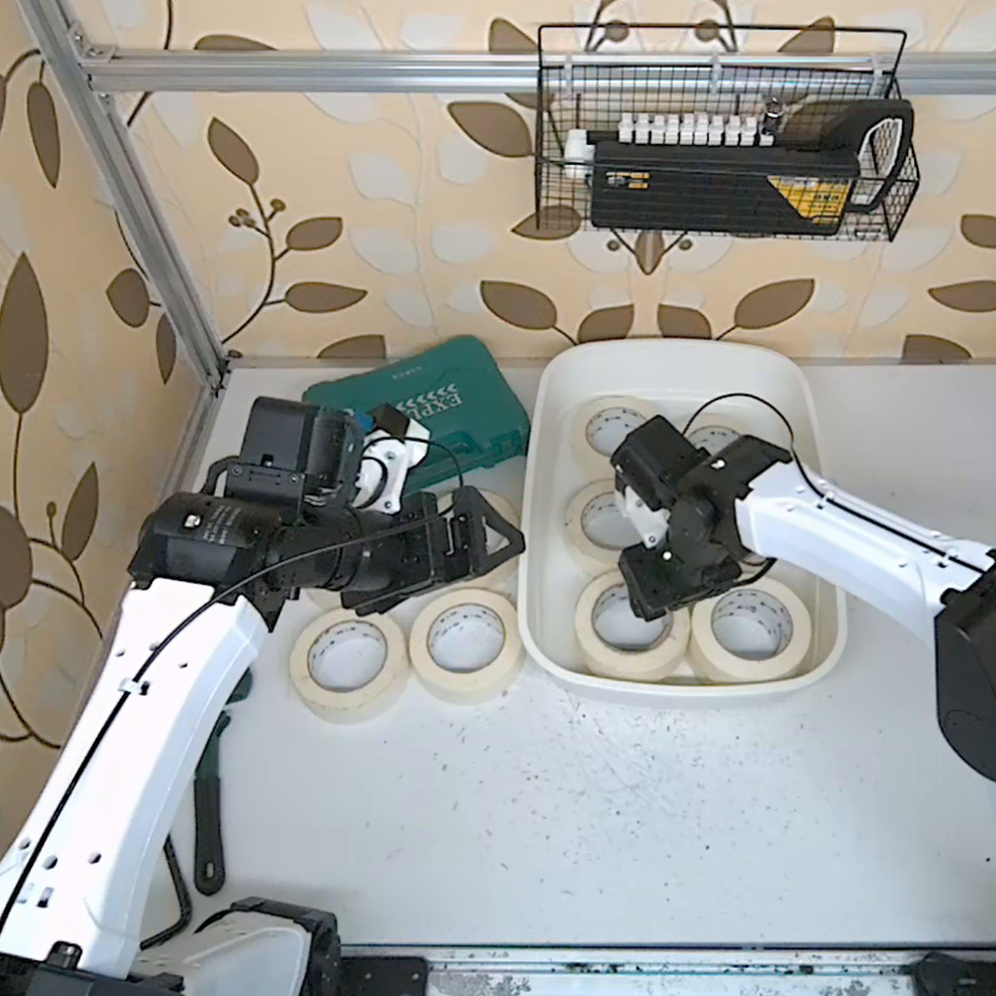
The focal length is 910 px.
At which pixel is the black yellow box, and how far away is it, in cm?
(830, 165), 84.9 cm
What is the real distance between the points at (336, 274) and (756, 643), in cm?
68.2
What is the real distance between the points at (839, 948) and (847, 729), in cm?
20.1
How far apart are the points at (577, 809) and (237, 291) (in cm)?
78.0
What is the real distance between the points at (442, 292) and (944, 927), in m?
0.886
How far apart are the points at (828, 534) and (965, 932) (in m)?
0.439
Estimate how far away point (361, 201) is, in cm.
107.4
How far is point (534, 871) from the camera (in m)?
0.833
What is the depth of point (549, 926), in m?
0.799
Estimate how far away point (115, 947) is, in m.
0.400
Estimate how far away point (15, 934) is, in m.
0.389
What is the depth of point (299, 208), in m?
1.084
